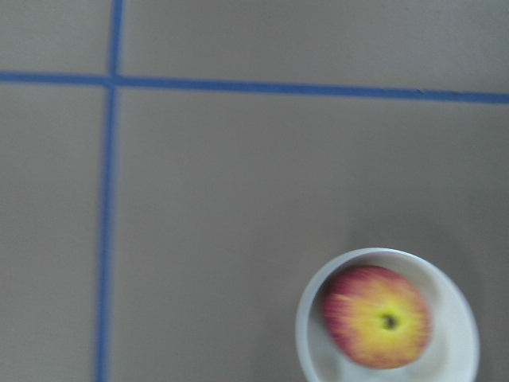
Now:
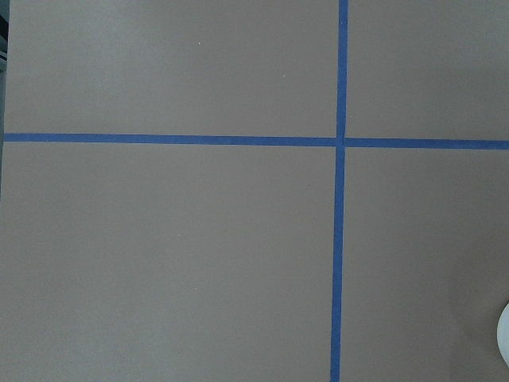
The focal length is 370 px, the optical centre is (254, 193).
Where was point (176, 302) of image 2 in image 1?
out of view
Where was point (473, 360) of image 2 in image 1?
[275, 364]
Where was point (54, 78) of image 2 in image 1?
out of view
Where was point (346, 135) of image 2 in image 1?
[118, 73]
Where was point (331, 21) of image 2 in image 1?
out of view
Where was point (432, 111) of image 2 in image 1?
[224, 48]
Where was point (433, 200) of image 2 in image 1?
[224, 154]
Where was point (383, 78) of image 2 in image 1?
[168, 9]
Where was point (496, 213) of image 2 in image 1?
[301, 170]
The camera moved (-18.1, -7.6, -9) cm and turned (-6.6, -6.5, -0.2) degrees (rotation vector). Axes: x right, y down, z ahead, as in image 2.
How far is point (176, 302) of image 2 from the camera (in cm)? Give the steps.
Same point in image 1: out of view, so can't triangulate
Depth ~ 41.9 cm
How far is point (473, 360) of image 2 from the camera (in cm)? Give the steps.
Same point in image 1: (275, 364)
Lens distortion: small
Without the rotation = (275, 364) rotated by (6.6, 6.5, 0.2) degrees = (315, 317)
Parallax in x = 315 - 473 = -158 px
Pixels from centre = 315 - 254 = 61 px
Depth = (focal length * move right - pixels from centre * move ahead) / parallax = (370 * (-18.1) - 61 * (-9)) / (-158) = (-6697 - (-549)) / (-158) = -6148 / (-158) = 38.9 cm
